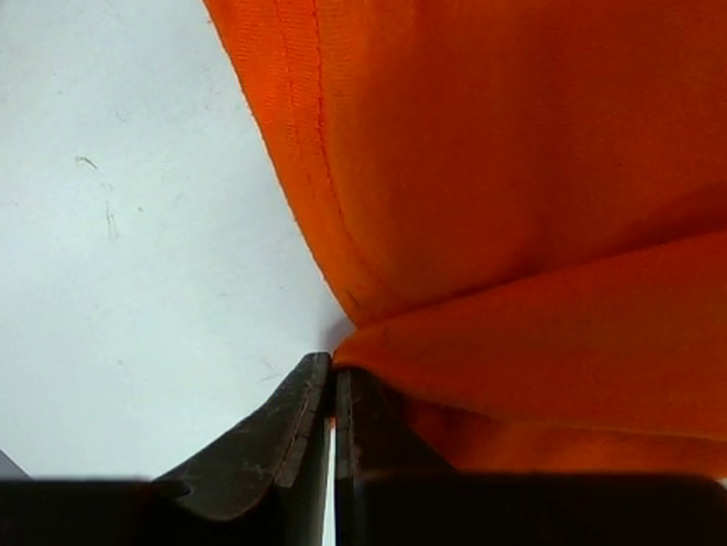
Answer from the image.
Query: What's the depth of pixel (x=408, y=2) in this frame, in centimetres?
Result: 9.4 centimetres
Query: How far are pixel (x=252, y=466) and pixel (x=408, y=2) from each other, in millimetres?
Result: 69 millimetres
